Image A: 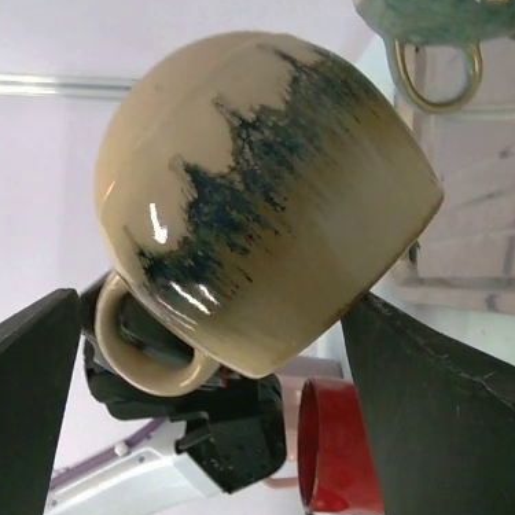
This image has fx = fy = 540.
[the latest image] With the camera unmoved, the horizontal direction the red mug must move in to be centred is left.
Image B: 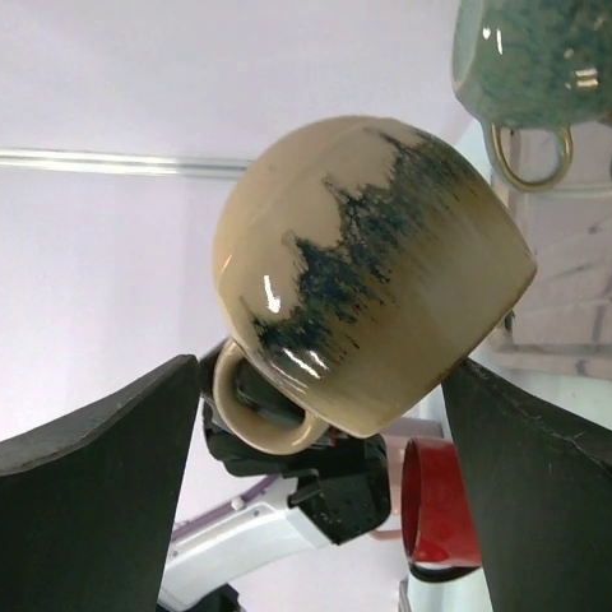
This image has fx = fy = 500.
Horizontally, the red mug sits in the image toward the right.
